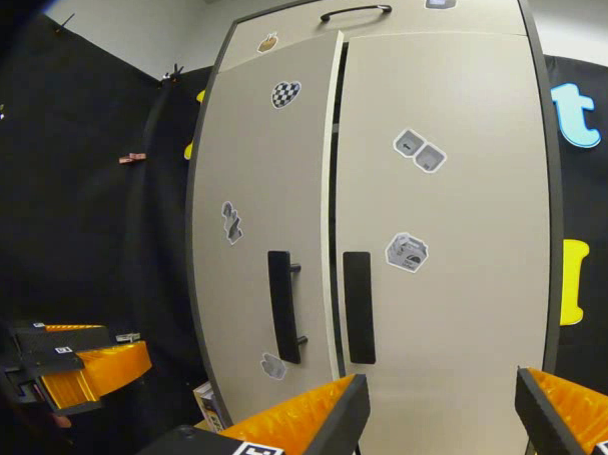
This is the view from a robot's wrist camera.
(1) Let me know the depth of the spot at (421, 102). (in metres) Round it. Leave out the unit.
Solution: 0.37
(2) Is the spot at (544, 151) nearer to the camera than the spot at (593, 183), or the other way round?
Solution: spot at (544, 151)
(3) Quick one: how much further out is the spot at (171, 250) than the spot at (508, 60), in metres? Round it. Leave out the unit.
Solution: 0.73
